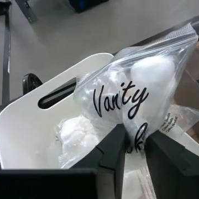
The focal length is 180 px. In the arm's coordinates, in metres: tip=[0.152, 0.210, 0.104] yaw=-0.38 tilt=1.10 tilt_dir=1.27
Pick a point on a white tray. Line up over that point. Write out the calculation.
White tray: at (22, 124)
Going straight down, the gripper lands at: (134, 132)
Error right in the image ≈ -0.118 m
Error up in the image ≈ 0.048 m
Image right, in the arm's axes = (cos(yaw), sin(yaw)) = (cos(-0.38), sin(-0.38)) = (0.929, -0.371)
Image up, in the arm's axes = (-sin(yaw), cos(yaw)) = (0.371, 0.929)
Move = error right × image right + error up × image up = -0.118 × (0.929, -0.371) + 0.048 × (0.371, 0.929) = (-0.092, 0.088) m
Goal = tip + move = (0.152, 0.210) + (-0.092, 0.088) = (0.060, 0.298) m
Distance to move = √((-0.092)² + 0.088²) = 0.127 m
Lined up before moving (within 0.02 m)? 0.127 ≥ 0.02, so no
